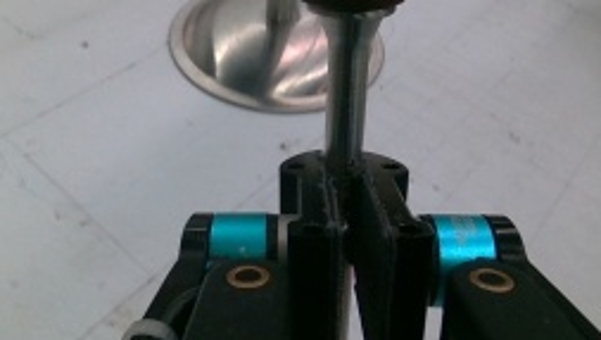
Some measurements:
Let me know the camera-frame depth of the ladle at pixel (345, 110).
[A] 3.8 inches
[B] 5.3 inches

A

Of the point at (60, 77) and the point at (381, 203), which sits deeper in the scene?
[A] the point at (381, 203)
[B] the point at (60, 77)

B

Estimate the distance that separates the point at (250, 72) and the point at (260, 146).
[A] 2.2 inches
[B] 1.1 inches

A

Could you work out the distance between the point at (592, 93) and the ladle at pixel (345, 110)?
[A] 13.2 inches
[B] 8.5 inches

A

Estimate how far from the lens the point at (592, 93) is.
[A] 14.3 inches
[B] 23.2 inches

A

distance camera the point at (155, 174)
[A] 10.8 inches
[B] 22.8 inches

A

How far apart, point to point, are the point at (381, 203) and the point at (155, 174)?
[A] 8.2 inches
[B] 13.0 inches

A

